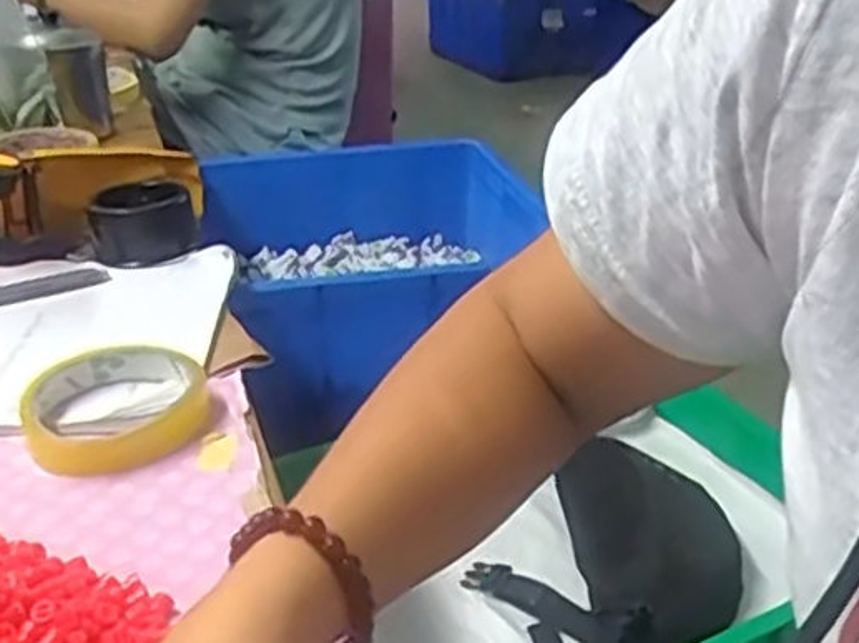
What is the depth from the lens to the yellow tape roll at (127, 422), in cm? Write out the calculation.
Edge pixels: (22, 428), (208, 388)
Real size parallel to the image plane: about 10.2 cm
Size in the image = sqrt((208 - 22)^2 + (428 - 388)^2) = 190 px
Focal length: about 1010 px
Depth = focal length * real size / size in the image = 1010 * 10.2 / 190 = 54.2 cm
